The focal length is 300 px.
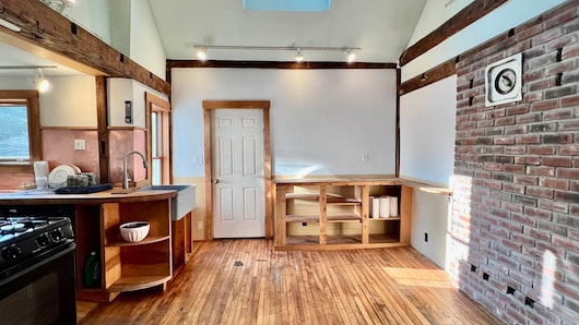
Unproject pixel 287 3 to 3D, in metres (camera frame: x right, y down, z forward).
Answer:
(-0.02, -1.96, 3.69)

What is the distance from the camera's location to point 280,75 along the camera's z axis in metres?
4.37

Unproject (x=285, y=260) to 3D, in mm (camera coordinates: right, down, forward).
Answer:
(-50, 1183, 3609)

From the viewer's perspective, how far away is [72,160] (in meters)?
3.37

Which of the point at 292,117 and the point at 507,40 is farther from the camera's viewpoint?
the point at 292,117

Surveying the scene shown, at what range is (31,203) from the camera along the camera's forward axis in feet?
8.00

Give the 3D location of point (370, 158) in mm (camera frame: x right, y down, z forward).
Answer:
(1219, -59, 4500)

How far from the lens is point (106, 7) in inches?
115

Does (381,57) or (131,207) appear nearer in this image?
(131,207)

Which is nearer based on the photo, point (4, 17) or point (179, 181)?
point (4, 17)

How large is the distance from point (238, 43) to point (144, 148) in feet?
6.13

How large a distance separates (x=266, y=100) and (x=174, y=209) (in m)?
2.12

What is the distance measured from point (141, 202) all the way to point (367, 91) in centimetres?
339

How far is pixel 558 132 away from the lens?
74.1 inches

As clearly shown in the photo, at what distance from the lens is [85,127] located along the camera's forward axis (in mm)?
3347

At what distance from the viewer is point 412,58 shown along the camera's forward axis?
4080 mm

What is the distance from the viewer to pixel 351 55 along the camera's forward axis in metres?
4.07

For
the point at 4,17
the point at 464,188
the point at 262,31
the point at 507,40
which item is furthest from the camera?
the point at 262,31

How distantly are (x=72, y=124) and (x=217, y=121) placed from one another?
1727 mm

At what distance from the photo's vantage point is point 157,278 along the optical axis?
2.80 metres

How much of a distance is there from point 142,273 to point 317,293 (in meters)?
1.69

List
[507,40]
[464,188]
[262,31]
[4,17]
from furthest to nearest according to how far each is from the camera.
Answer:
[262,31] → [464,188] → [507,40] → [4,17]

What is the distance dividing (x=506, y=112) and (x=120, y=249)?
356cm
